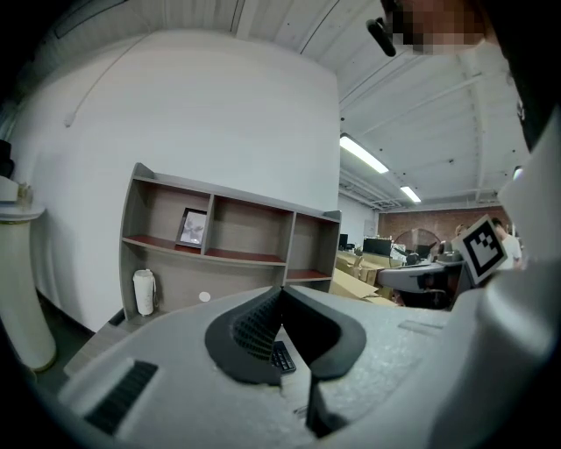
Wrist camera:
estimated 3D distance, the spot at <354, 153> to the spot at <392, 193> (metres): 3.061
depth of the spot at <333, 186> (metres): 0.766
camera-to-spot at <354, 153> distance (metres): 1.627
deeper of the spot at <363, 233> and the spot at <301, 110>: spot at <363, 233>
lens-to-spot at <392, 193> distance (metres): 3.427
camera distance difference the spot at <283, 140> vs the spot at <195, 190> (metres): 0.259
